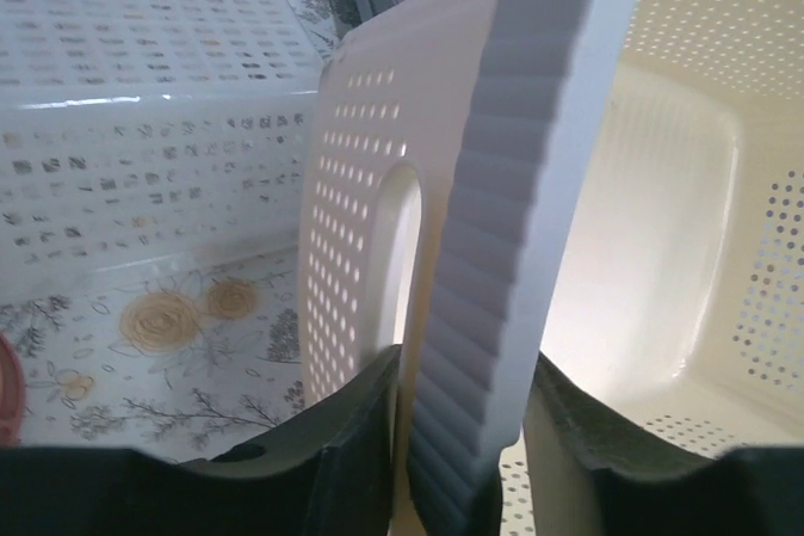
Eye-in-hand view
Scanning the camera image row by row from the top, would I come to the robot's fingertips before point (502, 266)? No.
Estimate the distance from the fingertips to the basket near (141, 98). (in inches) Around 8.7in.
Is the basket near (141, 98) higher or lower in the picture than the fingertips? Higher.
